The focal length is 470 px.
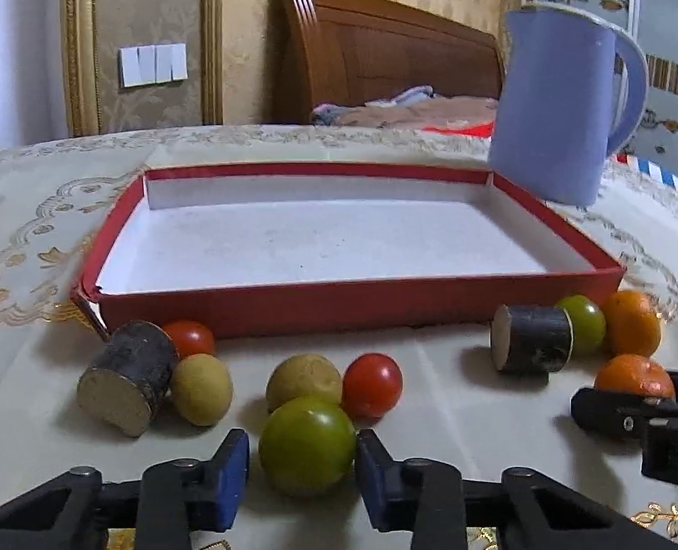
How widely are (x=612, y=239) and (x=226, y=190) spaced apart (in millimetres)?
368

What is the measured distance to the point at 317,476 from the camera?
0.456 ft

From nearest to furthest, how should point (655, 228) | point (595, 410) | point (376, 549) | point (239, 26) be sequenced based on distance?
point (376, 549) < point (595, 410) < point (655, 228) < point (239, 26)

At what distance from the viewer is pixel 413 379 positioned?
0.697 feet

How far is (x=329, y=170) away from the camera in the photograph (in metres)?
0.39

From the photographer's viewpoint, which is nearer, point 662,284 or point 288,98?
point 662,284

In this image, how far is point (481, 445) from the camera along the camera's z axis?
17.8 centimetres

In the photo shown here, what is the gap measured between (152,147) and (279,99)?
2.735 feet

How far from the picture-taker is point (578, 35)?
423 millimetres

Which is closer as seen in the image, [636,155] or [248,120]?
[248,120]

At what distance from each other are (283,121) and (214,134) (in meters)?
0.72

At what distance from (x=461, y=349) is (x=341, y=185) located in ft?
0.67

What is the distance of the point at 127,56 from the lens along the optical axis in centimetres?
85.7

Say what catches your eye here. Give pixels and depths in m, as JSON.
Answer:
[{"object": "green fruit", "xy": [307, 444], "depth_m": 0.140}, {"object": "red tray", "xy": [356, 312], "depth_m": 0.228}]

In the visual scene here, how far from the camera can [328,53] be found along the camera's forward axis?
1.28 m

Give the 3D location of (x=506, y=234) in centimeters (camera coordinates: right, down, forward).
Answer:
(14.1, -3.6, 37.6)

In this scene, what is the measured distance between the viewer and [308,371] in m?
0.17

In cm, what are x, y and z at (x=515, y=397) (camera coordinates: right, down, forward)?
(8.4, 5.6, 20.5)
